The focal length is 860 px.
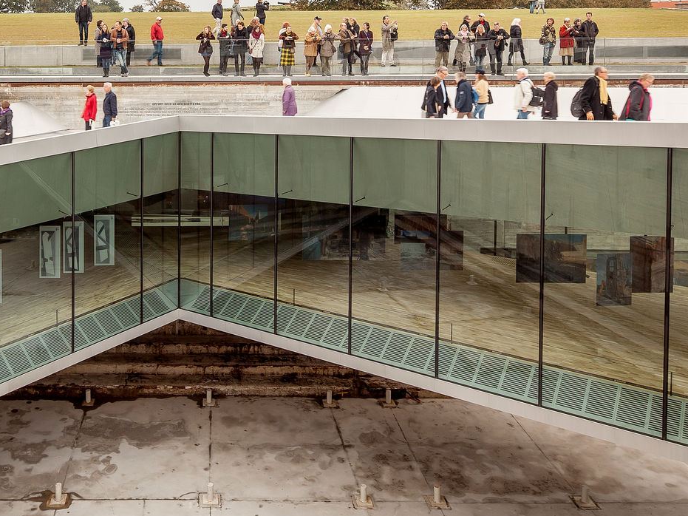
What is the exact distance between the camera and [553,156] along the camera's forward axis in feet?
46.9

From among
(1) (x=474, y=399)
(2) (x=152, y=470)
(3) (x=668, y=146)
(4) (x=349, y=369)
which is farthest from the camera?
(4) (x=349, y=369)

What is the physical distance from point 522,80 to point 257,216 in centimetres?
605

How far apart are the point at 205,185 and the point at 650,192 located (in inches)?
371

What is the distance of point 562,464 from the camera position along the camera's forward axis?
20.7 meters

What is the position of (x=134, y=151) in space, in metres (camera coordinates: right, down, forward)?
(-4.51, -2.31, 18.02)

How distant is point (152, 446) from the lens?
19845 millimetres

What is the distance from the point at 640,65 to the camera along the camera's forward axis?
23290 millimetres

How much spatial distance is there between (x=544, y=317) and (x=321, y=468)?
7082 millimetres

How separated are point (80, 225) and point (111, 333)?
251 cm

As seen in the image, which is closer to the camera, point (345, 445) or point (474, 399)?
point (474, 399)

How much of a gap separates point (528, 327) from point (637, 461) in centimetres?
770

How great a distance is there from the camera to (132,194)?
1819 centimetres

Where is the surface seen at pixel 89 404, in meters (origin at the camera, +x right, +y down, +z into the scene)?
(-6.64, 3.83, 21.81)

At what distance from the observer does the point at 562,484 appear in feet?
64.8

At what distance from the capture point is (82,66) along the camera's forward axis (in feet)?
81.5

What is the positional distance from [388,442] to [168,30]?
2726 centimetres

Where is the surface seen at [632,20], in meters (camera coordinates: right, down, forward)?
(13.45, -11.23, 42.04)

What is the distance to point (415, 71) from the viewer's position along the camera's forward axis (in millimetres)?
24664

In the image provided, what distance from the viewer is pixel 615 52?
76.8 feet

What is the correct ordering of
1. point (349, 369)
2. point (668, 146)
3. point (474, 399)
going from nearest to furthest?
1. point (668, 146)
2. point (474, 399)
3. point (349, 369)

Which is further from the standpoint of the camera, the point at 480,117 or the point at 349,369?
the point at 349,369

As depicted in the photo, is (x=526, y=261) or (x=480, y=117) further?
(x=480, y=117)
